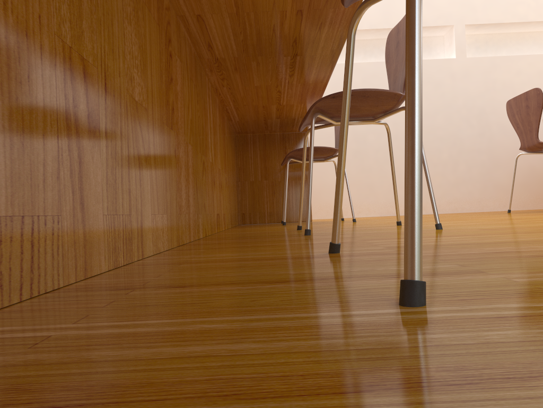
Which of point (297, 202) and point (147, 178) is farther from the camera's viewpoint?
point (297, 202)

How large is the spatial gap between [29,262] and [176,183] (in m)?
0.65

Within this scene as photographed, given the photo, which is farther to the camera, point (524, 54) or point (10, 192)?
point (524, 54)

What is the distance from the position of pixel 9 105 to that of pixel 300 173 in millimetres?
2539

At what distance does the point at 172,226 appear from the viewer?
1.00 m

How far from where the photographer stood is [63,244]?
1.57ft

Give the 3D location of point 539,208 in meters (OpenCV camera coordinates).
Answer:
(2.08, 0.03, 3.65)

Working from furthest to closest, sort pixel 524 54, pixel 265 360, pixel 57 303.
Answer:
1. pixel 524 54
2. pixel 57 303
3. pixel 265 360

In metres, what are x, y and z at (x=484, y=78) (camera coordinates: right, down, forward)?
(1.66, -0.98, 3.67)

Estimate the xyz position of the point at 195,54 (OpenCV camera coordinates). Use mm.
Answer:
(-231, -453, 1427)

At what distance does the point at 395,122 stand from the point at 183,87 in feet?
9.07

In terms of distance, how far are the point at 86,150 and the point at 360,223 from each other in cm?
172

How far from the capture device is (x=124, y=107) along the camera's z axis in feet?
2.30

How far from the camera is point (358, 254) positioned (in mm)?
683

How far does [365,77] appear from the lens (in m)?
3.68

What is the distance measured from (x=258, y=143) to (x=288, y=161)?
50 cm

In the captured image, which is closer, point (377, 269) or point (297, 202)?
point (377, 269)

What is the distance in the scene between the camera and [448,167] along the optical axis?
3660mm

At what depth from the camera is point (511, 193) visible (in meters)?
2.92

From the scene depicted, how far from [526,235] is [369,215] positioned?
9.03 feet

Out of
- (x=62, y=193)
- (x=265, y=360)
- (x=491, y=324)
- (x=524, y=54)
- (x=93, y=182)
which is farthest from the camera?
(x=524, y=54)

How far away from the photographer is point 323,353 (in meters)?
0.22

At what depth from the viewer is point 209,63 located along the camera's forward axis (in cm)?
152
